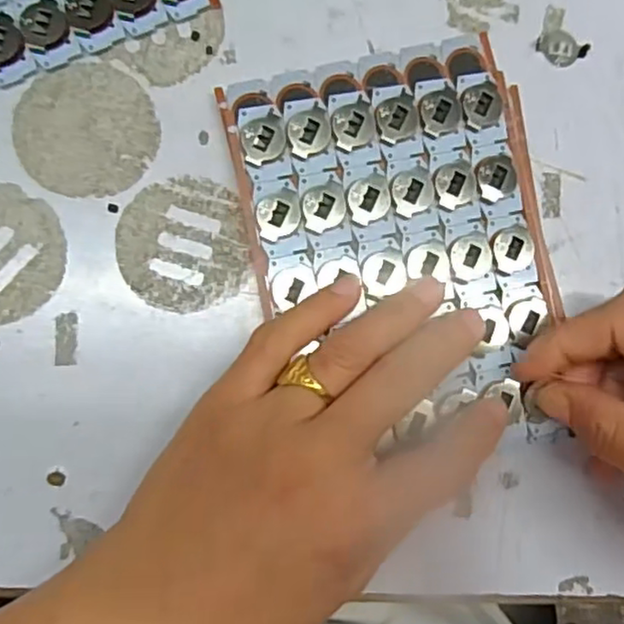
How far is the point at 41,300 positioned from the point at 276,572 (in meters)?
0.14

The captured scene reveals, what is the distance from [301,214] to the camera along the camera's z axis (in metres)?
0.26

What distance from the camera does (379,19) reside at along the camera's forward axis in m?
0.28

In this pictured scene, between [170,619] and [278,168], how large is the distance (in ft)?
0.54

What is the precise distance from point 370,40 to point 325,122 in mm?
47

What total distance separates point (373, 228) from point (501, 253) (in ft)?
0.17

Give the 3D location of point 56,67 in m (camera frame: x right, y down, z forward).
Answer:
(-0.100, -0.096, 0.266)

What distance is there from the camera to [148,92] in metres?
0.27

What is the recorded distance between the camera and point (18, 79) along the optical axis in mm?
264

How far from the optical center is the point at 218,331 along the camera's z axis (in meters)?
0.26

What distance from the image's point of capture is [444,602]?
358 mm

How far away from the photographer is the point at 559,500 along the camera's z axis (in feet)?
0.89

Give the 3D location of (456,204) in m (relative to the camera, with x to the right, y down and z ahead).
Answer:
(0.059, -0.043, 0.267)

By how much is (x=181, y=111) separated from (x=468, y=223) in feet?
0.41

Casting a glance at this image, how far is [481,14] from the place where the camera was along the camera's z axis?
0.29 m

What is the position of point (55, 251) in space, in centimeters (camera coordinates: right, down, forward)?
(-9.9, -2.3, 26.2)

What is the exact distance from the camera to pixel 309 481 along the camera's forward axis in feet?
0.67
